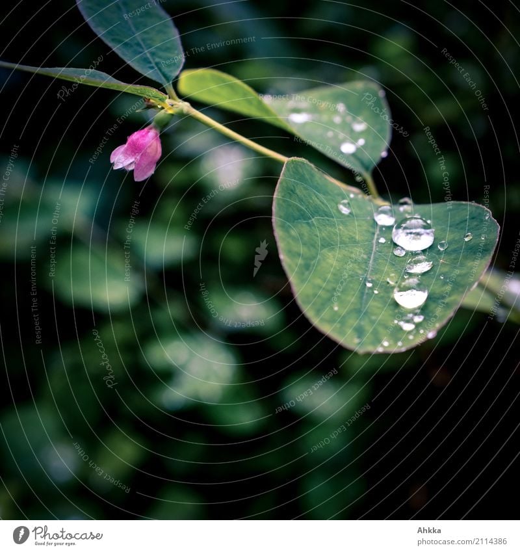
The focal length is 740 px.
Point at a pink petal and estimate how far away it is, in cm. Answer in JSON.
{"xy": [147, 160], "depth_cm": 8.8}
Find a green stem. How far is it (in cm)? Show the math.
Position in the image: (233, 133)
Endpoints: (183, 106), (285, 162)
Apparent span = √((285 − 183)² + (162 − 106)²) = 116 px
Actual span ≈ 1.4 cm
Distance from the camera = focal length × actual span / apparent span = 740 × 1.4 / 116 = 8.9 cm
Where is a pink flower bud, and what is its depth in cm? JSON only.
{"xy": [139, 153], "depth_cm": 8.8}
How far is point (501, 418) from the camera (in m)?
0.130
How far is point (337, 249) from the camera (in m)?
0.081
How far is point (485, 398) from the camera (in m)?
0.132
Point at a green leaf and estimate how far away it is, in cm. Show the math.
Position in the image: (370, 260)
Endpoints: (275, 233), (474, 285)
Apparent span = √((474 − 275)² + (285 − 233)²) = 206 px
Actual span ≈ 2.2 cm
Distance from the camera = focal length × actual span / apparent span = 740 × 2.2 / 206 = 7.9 cm
